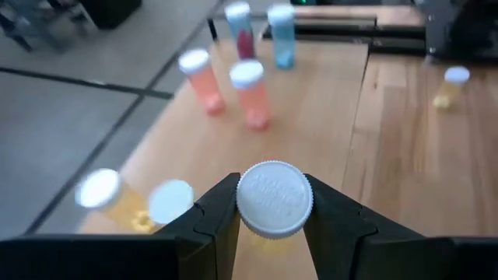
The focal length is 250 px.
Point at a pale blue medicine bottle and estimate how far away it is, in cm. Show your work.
Location: (281, 38)
Endpoints: (272, 36), (294, 36)
Size in the image = 294 - 272 = 22 px
Physical size ≈ 2.2 cm
Depth = focal length × physical size / size in the image = 250 × 2.2 / 22 = 25.0 cm
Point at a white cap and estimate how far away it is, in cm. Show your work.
Location: (274, 187)
Endpoints: (274, 161), (274, 238)
Size in the image = 238 - 161 = 77 px
Physical size ≈ 2.6 cm
Depth = focal length × physical size / size in the image = 250 × 2.6 / 77 = 8.4 cm
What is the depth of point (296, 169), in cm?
8.8
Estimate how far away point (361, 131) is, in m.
0.38
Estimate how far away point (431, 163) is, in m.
0.33
